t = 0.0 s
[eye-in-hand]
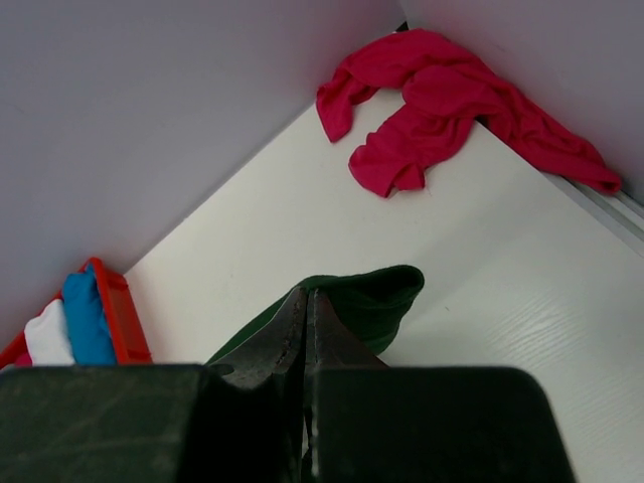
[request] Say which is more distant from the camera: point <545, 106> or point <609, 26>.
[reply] I think point <545, 106>.
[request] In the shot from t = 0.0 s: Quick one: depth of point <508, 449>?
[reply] About 30 mm.
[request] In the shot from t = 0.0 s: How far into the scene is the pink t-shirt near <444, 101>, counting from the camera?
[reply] 548 mm, roughly.
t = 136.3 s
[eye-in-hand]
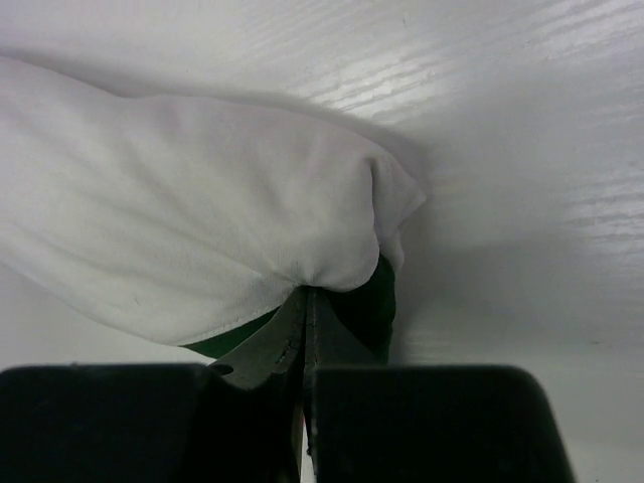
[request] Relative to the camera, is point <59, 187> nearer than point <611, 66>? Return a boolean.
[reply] False
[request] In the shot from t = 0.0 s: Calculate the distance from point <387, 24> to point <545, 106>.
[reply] I'd say 336 mm.
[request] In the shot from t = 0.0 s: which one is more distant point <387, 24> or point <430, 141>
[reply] I'd go with point <387, 24>.
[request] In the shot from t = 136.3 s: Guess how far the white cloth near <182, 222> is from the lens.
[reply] The white cloth near <182, 222> sits about 157 mm away.
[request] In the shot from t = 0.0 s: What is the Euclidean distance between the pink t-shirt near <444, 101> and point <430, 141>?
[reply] ~58 mm
